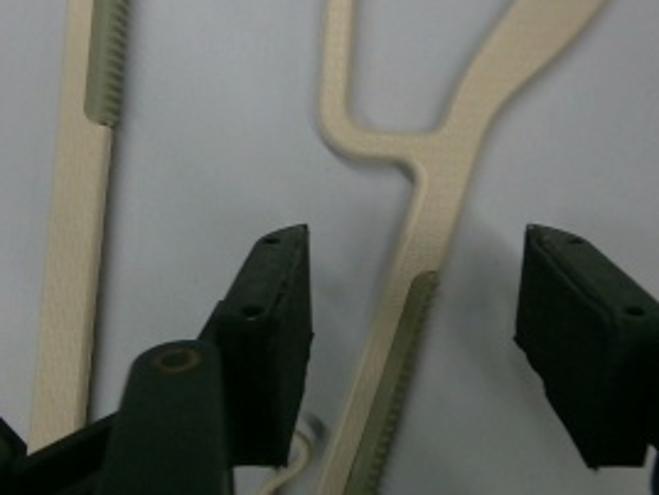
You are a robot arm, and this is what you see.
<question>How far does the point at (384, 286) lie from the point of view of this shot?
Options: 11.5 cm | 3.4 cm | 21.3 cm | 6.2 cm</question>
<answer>11.5 cm</answer>
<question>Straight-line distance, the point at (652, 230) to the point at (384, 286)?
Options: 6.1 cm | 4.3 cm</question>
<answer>6.1 cm</answer>
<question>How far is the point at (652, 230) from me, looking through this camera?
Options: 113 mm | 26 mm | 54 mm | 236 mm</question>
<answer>113 mm</answer>
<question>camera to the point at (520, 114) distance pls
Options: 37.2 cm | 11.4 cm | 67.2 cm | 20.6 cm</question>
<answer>11.4 cm</answer>
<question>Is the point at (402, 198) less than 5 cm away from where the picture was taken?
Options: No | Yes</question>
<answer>No</answer>
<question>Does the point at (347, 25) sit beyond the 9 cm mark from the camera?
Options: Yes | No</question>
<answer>Yes</answer>
